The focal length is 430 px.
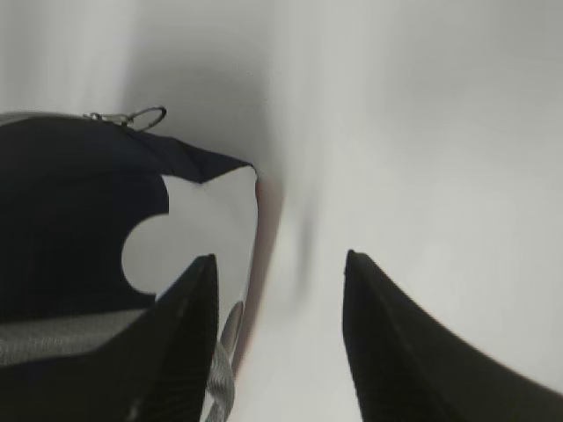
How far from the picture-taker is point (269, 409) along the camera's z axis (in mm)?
341

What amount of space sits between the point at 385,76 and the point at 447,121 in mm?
49

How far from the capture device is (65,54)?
0.40m

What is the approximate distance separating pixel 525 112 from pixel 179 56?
0.25 metres

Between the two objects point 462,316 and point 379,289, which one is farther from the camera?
point 462,316

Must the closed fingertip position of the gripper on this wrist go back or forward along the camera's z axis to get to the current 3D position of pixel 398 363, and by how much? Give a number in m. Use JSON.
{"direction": "back", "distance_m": 0.049}

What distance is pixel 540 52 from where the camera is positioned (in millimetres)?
247

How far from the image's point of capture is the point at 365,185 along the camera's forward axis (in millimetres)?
292

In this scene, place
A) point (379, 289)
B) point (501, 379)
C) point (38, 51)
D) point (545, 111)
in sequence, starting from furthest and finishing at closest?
point (38, 51) → point (545, 111) → point (379, 289) → point (501, 379)

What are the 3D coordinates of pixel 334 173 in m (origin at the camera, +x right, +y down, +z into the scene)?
(0.035, -0.015, 0.299)

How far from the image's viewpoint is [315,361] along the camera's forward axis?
12.73 inches

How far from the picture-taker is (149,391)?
0.205 feet

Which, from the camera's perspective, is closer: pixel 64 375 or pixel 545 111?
pixel 64 375

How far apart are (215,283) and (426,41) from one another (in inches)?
8.77

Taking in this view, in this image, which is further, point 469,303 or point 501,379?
point 469,303

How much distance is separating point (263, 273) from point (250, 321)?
4.2 cm

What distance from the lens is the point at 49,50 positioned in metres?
0.40

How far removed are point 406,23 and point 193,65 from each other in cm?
16.5

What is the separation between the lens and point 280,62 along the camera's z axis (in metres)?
0.31

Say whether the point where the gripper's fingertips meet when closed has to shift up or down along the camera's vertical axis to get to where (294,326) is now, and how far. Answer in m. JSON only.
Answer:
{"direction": "down", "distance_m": 0.074}

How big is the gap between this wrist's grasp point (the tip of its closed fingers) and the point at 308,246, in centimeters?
19.4

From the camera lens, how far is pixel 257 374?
343mm

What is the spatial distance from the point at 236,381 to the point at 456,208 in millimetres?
219

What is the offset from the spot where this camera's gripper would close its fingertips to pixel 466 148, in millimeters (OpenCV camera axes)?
(113, -54, 145)

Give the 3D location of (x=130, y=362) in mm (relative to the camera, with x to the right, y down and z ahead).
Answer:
(-25, 27, 71)

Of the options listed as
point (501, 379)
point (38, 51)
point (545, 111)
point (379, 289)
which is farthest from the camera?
point (38, 51)

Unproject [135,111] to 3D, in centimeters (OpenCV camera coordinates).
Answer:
(-12.6, -7.1, 37.0)
